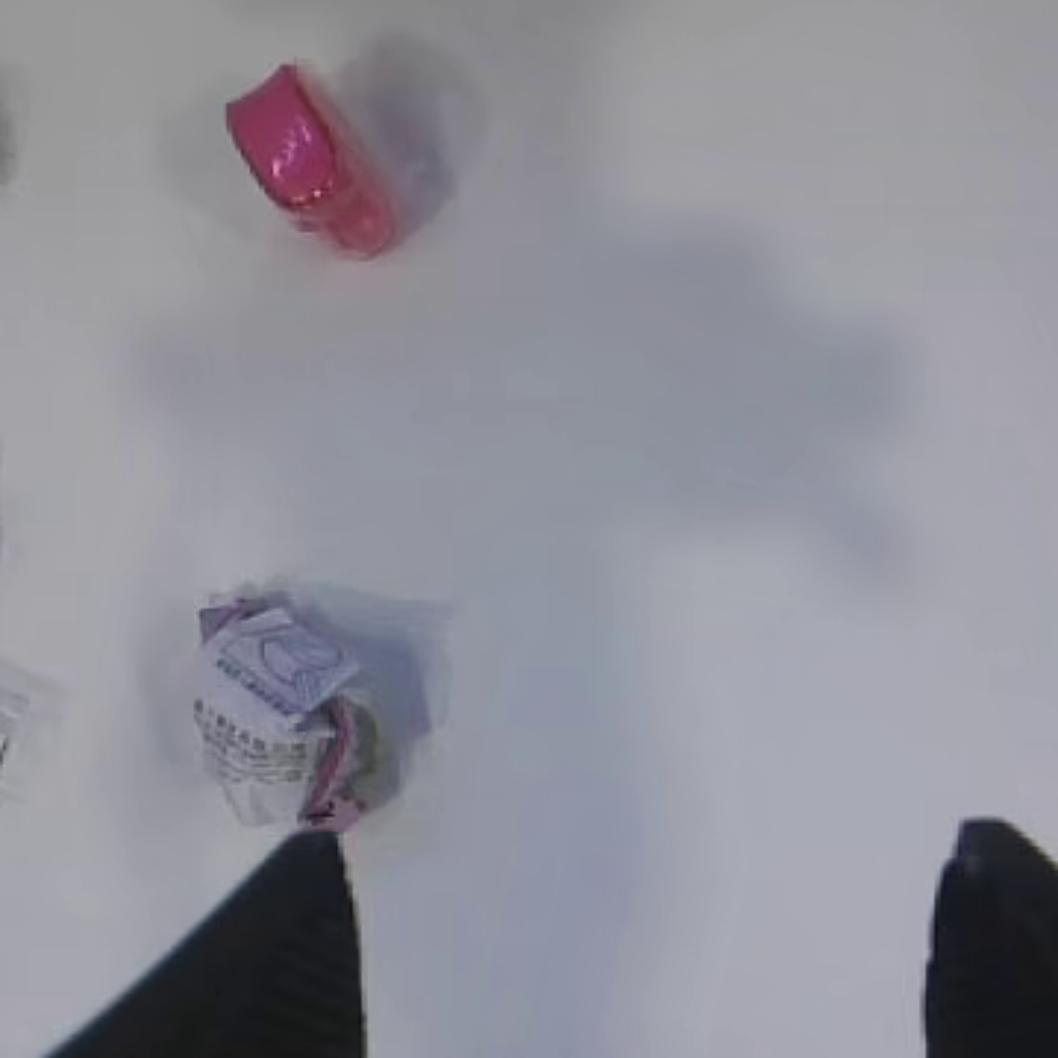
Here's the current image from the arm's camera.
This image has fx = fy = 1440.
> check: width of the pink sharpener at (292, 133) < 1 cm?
no
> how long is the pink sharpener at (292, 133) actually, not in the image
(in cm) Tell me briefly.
Roughly 4.2 cm.
